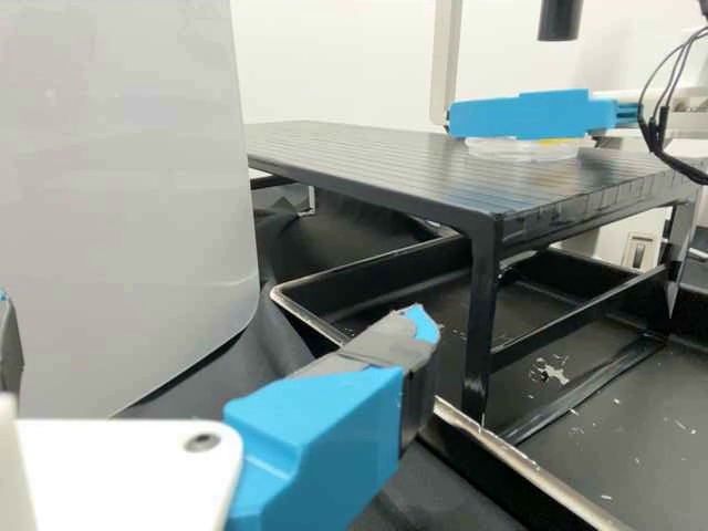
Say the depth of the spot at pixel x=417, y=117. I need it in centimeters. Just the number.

82.6

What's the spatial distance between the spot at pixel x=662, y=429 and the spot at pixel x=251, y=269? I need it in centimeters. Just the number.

28.4

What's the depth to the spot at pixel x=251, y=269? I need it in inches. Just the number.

14.8

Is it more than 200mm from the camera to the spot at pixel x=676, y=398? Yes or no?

Yes

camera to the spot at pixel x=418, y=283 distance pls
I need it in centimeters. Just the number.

45.6

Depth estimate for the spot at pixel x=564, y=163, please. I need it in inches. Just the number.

12.5

